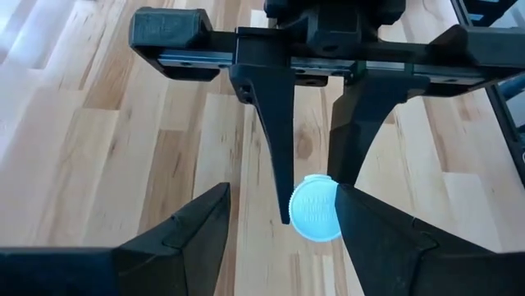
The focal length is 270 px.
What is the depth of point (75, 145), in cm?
26.1
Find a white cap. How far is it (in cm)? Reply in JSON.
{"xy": [312, 201], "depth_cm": 12.2}
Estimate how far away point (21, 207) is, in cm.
23.4
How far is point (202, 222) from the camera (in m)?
0.071
